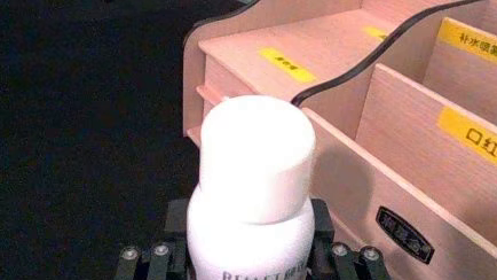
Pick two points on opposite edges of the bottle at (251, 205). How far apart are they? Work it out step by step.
Real size ≈ 3.7 cm
Edge pixels: (189, 205), (310, 205)
Size in pixels = 310 − 189 = 121 px
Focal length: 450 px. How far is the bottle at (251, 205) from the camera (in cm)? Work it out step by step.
Depth = focal length × real size ÷ size in pixels = 450 × 3.7 ÷ 121 = 13.8 cm
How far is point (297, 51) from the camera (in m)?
0.328
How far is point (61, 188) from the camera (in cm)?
30.8
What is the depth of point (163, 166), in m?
0.334
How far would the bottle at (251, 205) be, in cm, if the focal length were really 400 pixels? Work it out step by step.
Depth = focal length × real size ÷ size in pixels = 400 × 3.7 ÷ 121 = 12.2 cm
